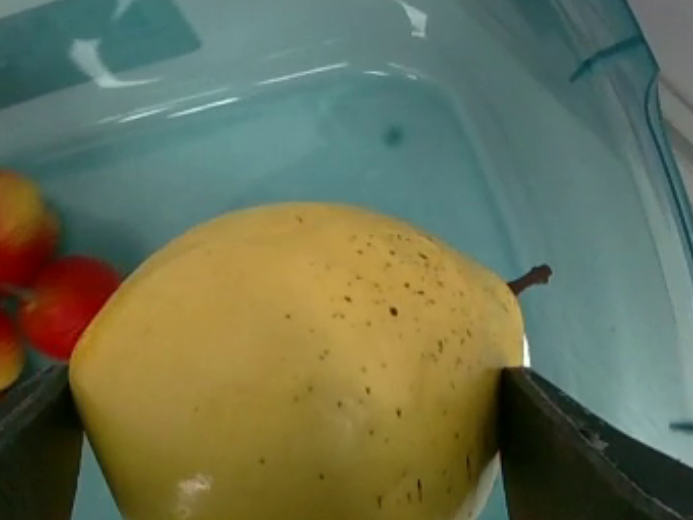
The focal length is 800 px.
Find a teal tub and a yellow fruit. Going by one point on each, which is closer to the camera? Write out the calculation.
Teal tub: pixel (620, 186), depth ≈ 21.3 cm
Yellow fruit: pixel (304, 400), depth ≈ 11.4 cm
Comparison: 11.4 < 21.3
Answer: yellow fruit
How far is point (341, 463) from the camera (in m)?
0.113
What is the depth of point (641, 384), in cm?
22.1
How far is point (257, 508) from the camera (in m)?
0.113
